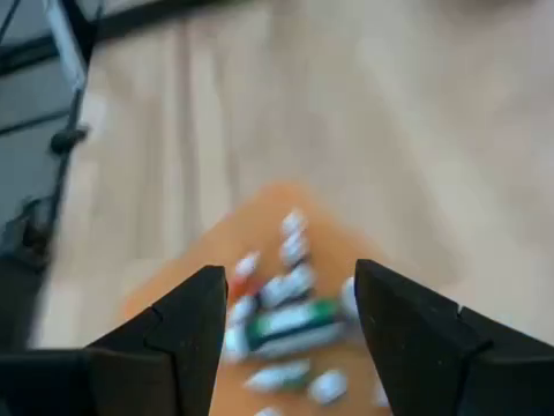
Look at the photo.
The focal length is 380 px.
**Question:** I need to know which of pixel (419, 217) and pixel (185, 287) is farther from the camera. Answer in a sentence.
**Answer:** It would be pixel (419, 217).

**Question:** If you measured from the camera, would pixel (342, 37) or pixel (391, 364) be closer? Answer in a sentence.
**Answer:** Pixel (391, 364) is the nearer one.

**Question:** what is distance of pixel (227, 71) to the camera
Round it. Tell me briefly.
**Answer:** Maybe 21 inches.

**Question:** What's the distance from my viewpoint to pixel (150, 273)? Round it. Tell me briefly.
**Answer:** Depth: 15 inches.

**Question:** Is pixel (431, 280) out past 5.1 inches from the camera? Return a boolean.
**Answer:** True

**Question:** how far pixel (227, 71) from pixel (431, 280)
Round it. Tell me briefly.
**Answer:** roughly 15 inches

**Question:** What distance is there between pixel (342, 37) and pixel (185, 287)? Round it. Tell me briefly.
**Answer:** Approximately 20 inches.

